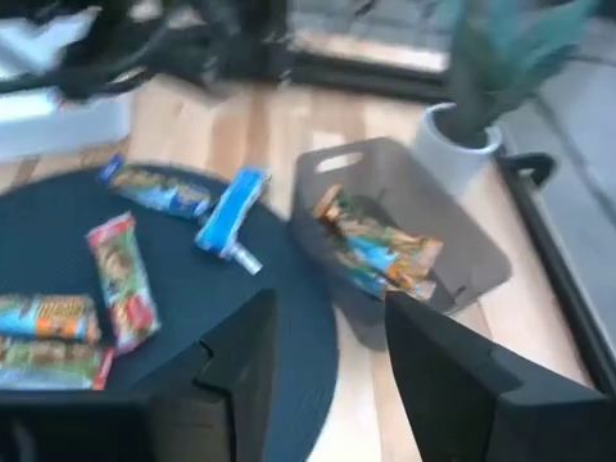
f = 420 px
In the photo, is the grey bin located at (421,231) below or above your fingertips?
above
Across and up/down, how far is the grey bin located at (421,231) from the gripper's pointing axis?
12.8 cm right / 10.1 cm down
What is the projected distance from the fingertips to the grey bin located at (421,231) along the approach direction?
around 33.1 cm
